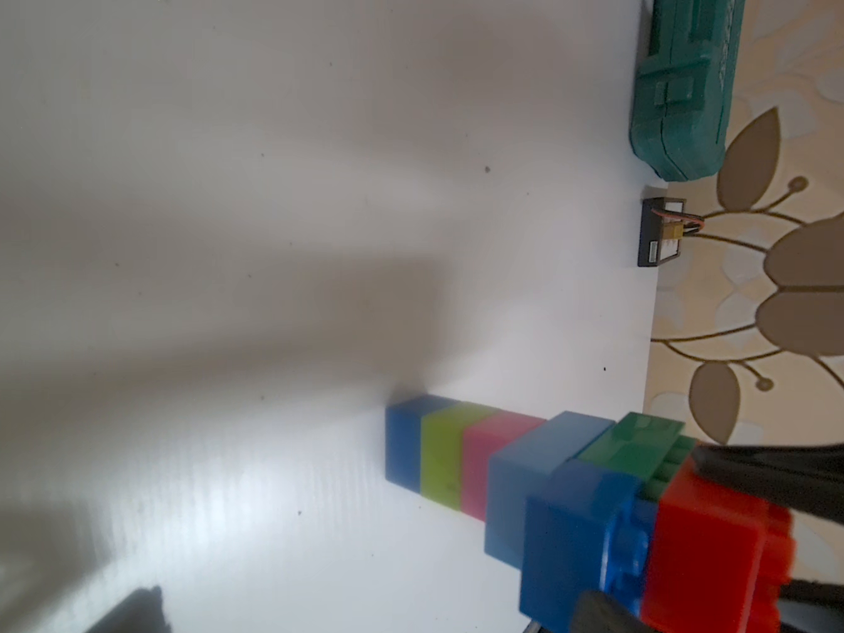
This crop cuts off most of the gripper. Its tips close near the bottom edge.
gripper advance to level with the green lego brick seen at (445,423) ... 3in
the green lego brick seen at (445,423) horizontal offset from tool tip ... right: 1in
